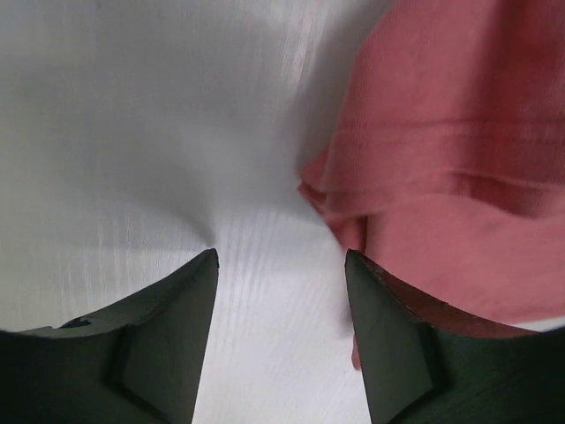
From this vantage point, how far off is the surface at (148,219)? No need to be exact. It's about 0.14 meters away.
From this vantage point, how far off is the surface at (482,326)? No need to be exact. It's about 0.07 meters away.
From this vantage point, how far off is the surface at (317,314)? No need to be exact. It's about 0.19 meters away.
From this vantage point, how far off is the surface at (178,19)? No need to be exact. It's about 0.10 meters away.
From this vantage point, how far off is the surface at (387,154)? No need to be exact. It's about 0.14 meters away.
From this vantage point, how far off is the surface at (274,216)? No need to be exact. It's about 0.15 meters away.
